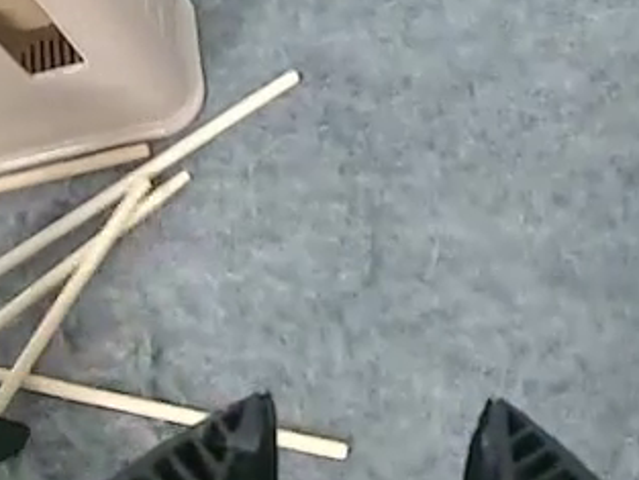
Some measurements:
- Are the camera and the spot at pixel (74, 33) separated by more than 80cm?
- no
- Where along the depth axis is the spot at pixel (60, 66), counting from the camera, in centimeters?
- 33.9cm
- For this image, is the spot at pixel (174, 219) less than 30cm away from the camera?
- no
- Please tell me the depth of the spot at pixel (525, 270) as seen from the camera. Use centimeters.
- 33.0cm
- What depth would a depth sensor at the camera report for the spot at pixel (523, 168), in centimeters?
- 34.4cm
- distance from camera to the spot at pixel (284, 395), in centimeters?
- 33.3cm
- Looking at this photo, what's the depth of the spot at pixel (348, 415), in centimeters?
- 32.6cm
